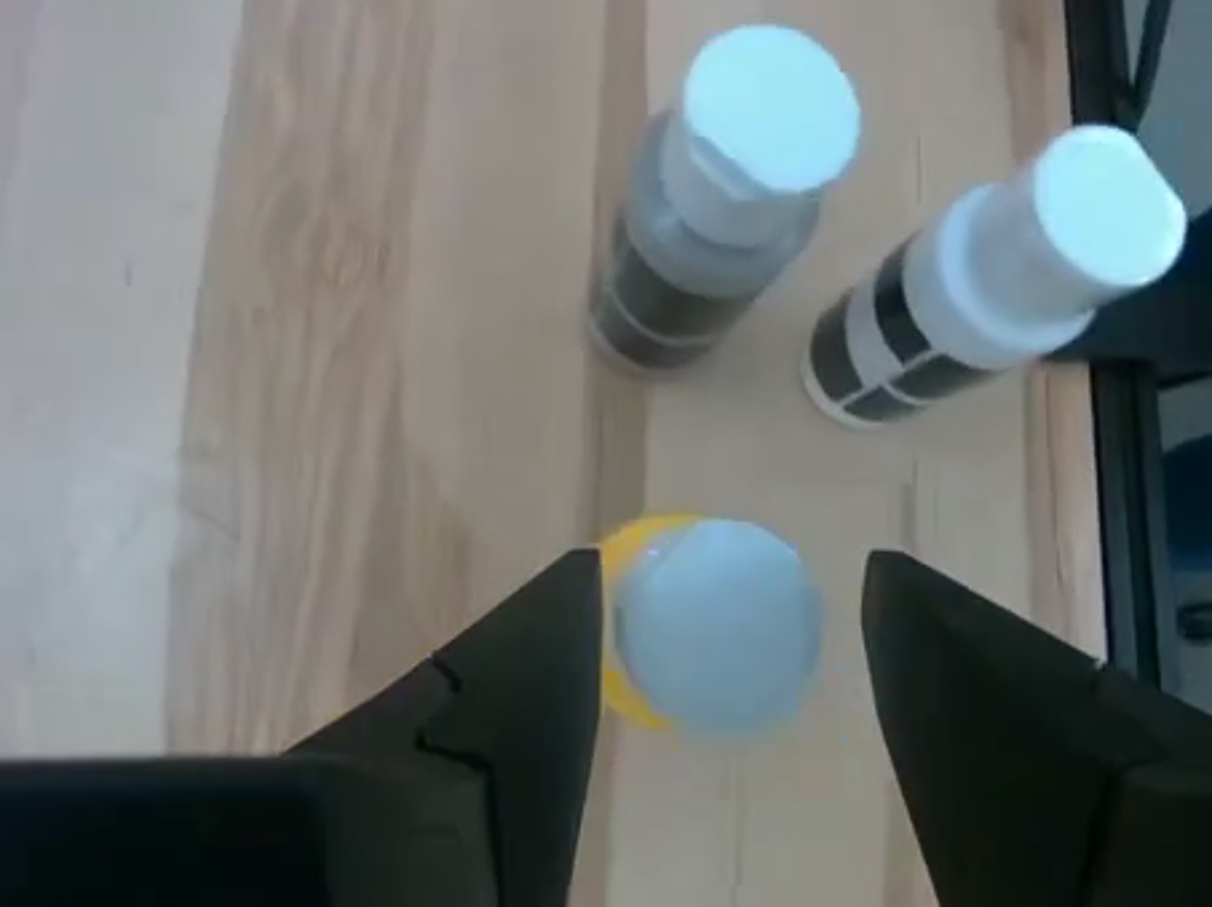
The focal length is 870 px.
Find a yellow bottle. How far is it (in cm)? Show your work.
Position in the image: (707, 630)
Endpoints: (711, 520), (711, 734)
Size in the image = 734 − 520 = 214 px
Actual size ≈ 2.6 cm
Distance = focal length × actual size / size in the image = 870 × 2.6 / 214 = 10.6 cm
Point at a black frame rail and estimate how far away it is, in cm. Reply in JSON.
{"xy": [1122, 426], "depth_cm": 24.5}
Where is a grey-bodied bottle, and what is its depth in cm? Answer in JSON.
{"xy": [721, 191], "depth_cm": 12.9}
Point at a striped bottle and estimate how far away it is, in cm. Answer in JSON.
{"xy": [993, 271], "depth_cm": 15.1}
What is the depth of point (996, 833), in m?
0.075
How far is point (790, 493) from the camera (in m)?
0.222
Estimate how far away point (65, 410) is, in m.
0.188
